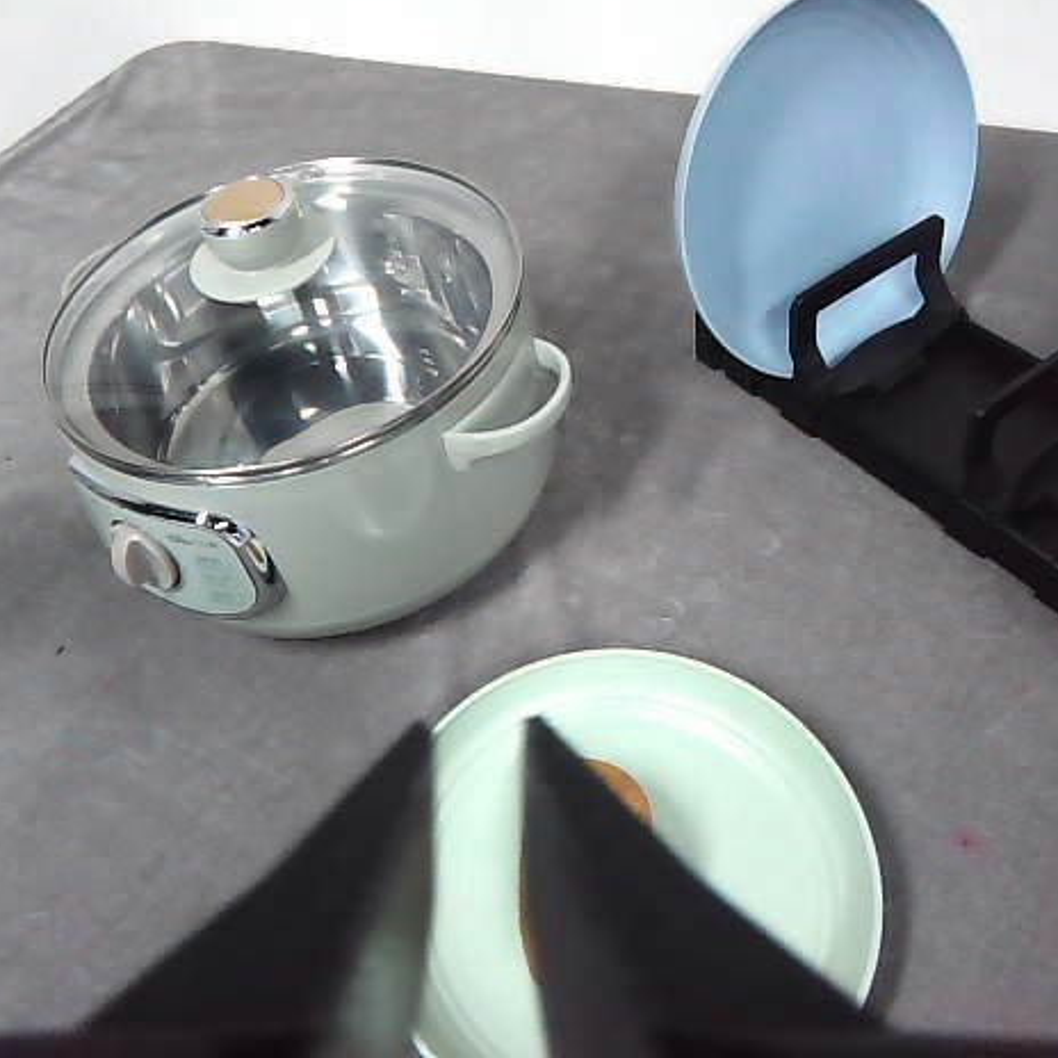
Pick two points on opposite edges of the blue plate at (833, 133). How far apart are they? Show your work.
Real size ≈ 19.0 cm
Edges: (684, 264), (962, 65)
Size in pixels = √((962 - 684)² + (264 - 65)²) = 342 px
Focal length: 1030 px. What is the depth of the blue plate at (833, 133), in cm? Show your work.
Depth = focal length · real size / size in pixels = 1030 · 19.0 / 342 = 57.2 cm
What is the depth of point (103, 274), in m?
0.551
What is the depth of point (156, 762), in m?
0.505
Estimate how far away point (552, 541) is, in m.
0.556
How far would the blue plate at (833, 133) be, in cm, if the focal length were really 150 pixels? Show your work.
Depth = focal length · real size / size in pixels = 150 · 19.0 / 342 = 8.3 cm
